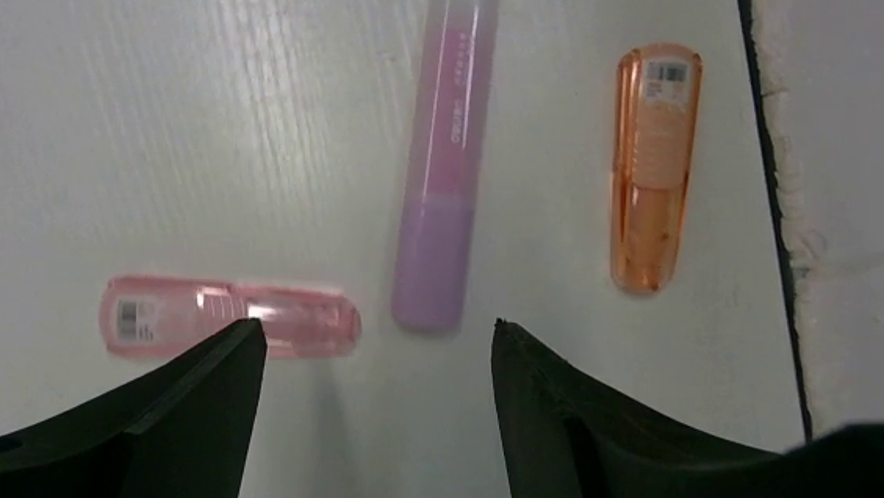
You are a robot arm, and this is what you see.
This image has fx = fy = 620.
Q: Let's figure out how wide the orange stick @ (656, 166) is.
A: 2.5 cm
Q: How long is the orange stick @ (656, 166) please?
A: 8.5 cm
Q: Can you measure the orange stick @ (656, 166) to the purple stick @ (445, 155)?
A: 7.2 cm
